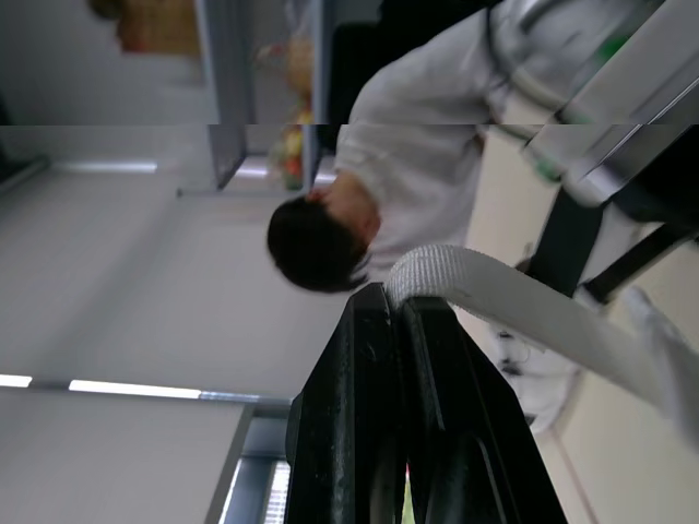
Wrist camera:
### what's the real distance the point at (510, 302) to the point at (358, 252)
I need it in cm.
73.0 cm

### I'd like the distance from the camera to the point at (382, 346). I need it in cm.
6.9 cm

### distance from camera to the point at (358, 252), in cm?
82.6 cm

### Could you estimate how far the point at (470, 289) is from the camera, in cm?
8.9 cm

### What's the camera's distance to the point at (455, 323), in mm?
73 mm

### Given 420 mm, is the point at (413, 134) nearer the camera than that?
nope

